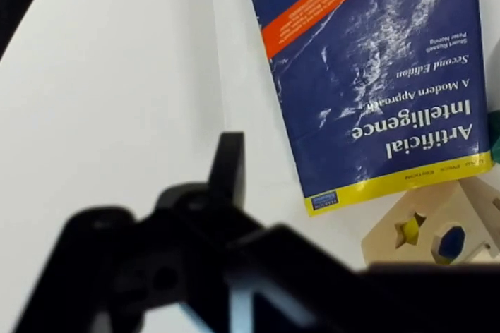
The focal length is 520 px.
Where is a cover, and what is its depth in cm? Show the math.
Location: (367, 16)
Opposite edges: (278, 99), (481, 46)
Size in pixels = √((481 − 278)² + (99 − 46)²) = 210 px
Physical size ≈ 18.2 cm
Distance = focal length × physical size / size in pixels = 520 × 18.2 / 210 = 45.1 cm
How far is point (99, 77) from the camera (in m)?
0.50
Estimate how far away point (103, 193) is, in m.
0.56
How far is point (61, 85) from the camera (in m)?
0.50
